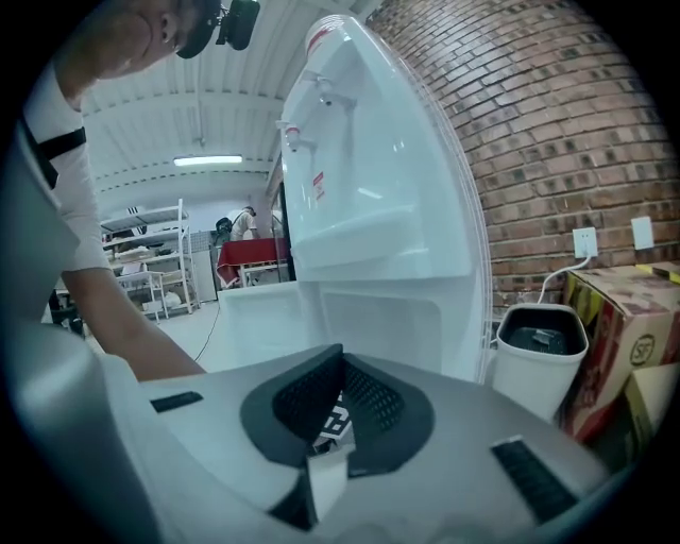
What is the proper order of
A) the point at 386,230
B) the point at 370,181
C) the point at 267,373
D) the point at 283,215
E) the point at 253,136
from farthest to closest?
the point at 253,136
the point at 283,215
the point at 370,181
the point at 386,230
the point at 267,373

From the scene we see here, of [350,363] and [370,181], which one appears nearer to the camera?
[350,363]

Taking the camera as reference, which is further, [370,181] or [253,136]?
[253,136]

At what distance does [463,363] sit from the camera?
0.131 meters

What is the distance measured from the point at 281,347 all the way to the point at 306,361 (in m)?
0.355

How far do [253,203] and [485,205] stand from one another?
4282 mm

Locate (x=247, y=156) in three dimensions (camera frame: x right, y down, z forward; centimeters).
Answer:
(-191.3, -229.1, 253.2)

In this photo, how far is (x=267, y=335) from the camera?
0.375 metres

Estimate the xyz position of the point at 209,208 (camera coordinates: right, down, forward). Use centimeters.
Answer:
(-312.8, -145.9, 300.2)

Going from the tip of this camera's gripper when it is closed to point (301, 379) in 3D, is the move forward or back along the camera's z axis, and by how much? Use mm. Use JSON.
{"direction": "back", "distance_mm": 37}

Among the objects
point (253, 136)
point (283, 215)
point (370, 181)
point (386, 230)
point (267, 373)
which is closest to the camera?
point (267, 373)

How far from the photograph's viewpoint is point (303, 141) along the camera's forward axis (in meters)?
0.233

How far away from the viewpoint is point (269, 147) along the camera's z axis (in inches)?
96.49

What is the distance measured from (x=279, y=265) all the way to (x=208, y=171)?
348.8cm

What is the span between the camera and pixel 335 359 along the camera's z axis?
0.311 ft

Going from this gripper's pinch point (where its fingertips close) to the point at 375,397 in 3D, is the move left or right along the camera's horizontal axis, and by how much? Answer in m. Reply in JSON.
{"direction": "right", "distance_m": 0.025}

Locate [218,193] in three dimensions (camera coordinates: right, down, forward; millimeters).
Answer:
(-2846, -1762, 2924)

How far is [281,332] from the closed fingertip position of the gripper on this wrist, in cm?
31.1

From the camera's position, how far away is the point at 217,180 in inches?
107.84

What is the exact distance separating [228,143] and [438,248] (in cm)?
360.2

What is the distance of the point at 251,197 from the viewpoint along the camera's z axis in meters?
3.336

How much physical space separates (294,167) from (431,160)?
271 millimetres

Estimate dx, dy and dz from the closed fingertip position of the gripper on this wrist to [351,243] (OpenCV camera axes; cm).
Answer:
(1.5, -7.6, 3.3)

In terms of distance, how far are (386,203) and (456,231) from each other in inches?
3.10

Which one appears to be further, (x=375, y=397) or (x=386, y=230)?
(x=386, y=230)

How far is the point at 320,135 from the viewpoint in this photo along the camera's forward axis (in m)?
0.229

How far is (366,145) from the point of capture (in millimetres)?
158
